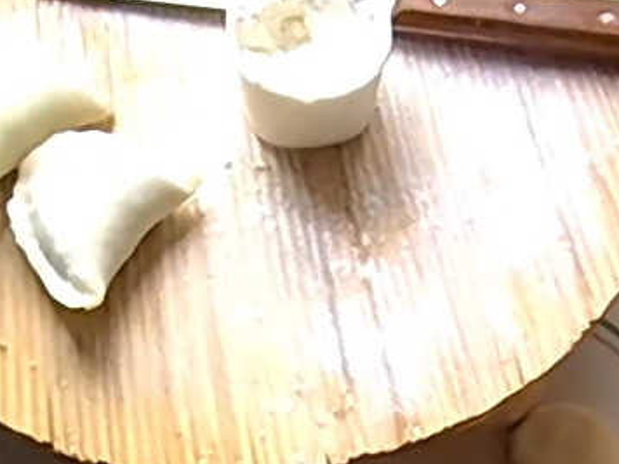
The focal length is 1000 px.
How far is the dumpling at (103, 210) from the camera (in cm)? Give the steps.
Endpoints: (185, 155), (59, 304)
True size ~ 8.6 cm
Size in the image = sqrt((185 - 59)**2 + (304 - 155)**2) = 195 px
Depth = focal length * true size / size in the image = 1000 * 8.6 / 195 = 44.1 cm
